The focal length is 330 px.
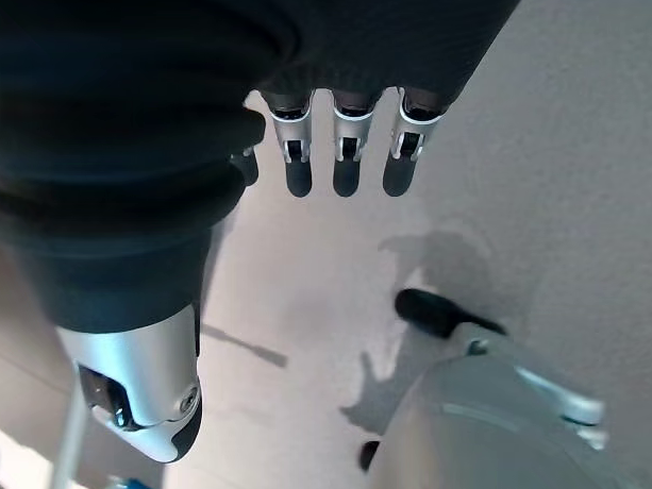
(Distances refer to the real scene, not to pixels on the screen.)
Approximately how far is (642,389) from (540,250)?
26.1 cm

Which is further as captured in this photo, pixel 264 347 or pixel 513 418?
pixel 264 347

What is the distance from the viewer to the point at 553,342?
0.576m

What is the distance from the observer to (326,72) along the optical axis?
9.0cm

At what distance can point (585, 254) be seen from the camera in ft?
1.884

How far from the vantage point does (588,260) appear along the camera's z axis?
572mm

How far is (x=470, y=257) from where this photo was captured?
62.7 centimetres

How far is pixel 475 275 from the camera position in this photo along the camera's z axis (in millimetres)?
621

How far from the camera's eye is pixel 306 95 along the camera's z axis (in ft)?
0.454

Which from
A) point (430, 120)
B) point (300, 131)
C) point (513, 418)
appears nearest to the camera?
point (430, 120)

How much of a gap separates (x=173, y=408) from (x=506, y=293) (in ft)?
2.071

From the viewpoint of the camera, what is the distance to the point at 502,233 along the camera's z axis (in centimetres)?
61.5

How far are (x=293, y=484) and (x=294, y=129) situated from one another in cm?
78.0

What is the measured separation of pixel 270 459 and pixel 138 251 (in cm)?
81.4

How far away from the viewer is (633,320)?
54.6 cm

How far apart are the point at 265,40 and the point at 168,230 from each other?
40 mm

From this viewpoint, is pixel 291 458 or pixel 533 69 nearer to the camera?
pixel 533 69

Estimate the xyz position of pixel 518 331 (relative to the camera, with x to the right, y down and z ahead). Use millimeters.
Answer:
(334, 151, 593)

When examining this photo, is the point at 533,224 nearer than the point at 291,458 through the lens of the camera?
Yes

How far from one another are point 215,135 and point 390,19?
43 mm

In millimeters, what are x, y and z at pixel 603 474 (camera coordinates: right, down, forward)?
(139, 116, 166)

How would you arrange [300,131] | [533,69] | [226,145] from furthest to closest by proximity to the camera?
1. [533,69]
2. [300,131]
3. [226,145]

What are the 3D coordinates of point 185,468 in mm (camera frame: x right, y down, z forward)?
(-347, 554, 787)
